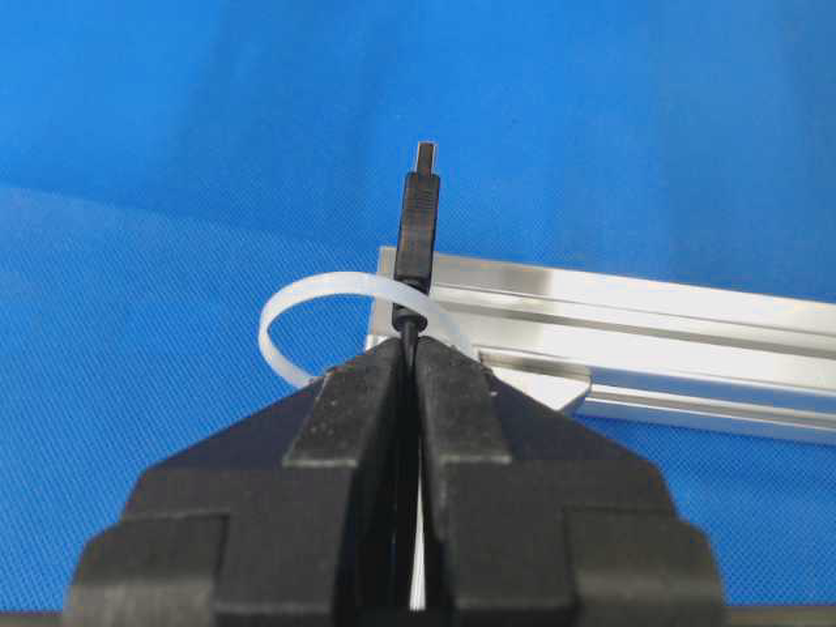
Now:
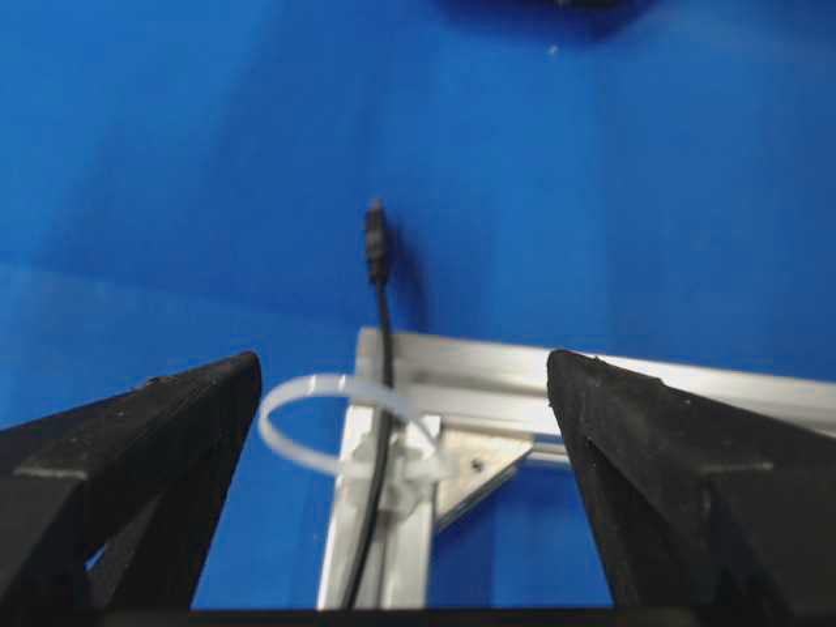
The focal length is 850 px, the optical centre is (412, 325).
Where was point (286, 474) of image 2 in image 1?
hidden
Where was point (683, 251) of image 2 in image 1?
[754, 172]
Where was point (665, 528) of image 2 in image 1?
on the gripper
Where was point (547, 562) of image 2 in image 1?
hidden
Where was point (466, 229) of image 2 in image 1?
[500, 143]
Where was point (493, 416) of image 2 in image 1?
[541, 348]
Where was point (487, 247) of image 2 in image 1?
[525, 164]
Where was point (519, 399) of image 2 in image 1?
[574, 330]
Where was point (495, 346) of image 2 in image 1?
[543, 267]
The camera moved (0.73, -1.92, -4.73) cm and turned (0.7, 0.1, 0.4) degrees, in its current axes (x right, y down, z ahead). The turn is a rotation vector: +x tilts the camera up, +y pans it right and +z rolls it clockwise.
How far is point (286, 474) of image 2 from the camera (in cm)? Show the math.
In image 1: hidden, so can't triangulate
Estimated depth ≈ 27.2 cm
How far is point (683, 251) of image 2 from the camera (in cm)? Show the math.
In image 1: (754, 172)
Lens distortion: small
Without the rotation = (754, 172) rotated by (-0.7, -0.1, -0.4) degrees = (751, 180)
Shift in y = 180 − 251 = -71 px
Pixels from centre = 180 − 325 = -145 px
Depth = (focal length × move down − pixels from centre × move ahead) / shift = (850 × (-1.92) − (-145) × (-4.73)) / (-71) = (-1632 − 685.85) / (-71) = -2317.85 / (-71) = 32.6 cm
